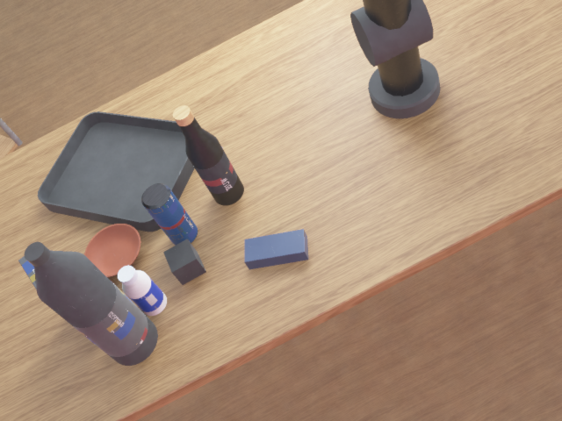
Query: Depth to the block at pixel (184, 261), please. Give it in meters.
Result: ~1.23 meters
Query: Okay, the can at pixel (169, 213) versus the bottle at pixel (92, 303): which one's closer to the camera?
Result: The bottle
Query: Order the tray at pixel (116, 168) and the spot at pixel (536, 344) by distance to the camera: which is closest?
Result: The tray at pixel (116, 168)
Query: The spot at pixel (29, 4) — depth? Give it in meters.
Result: ~3.10 meters
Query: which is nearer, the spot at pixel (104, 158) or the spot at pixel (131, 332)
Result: The spot at pixel (131, 332)
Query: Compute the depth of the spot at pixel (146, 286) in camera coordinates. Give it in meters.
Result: ~1.19 meters
